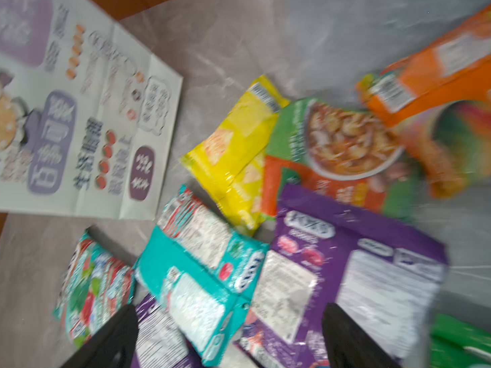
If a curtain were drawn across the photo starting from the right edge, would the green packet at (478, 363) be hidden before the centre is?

yes

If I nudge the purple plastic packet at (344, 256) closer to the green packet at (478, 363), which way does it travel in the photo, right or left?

right

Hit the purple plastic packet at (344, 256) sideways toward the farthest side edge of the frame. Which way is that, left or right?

left

